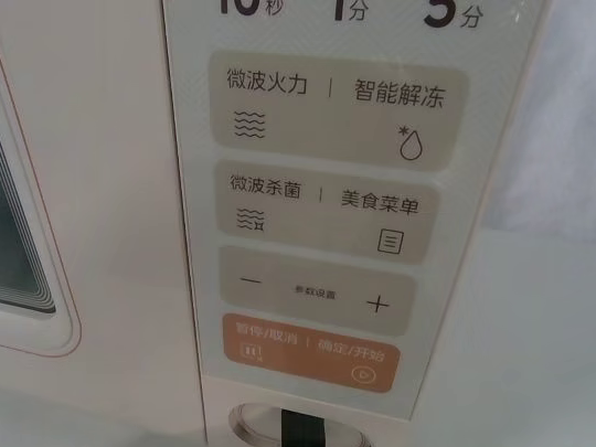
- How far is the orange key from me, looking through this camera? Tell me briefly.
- From the viewpoint of this photo, the orange key is 0.14 m away.
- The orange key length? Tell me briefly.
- The longest side of the orange key is approximately 0.06 m.
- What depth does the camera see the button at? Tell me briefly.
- In this image, the depth of the button is roughly 0.18 m.
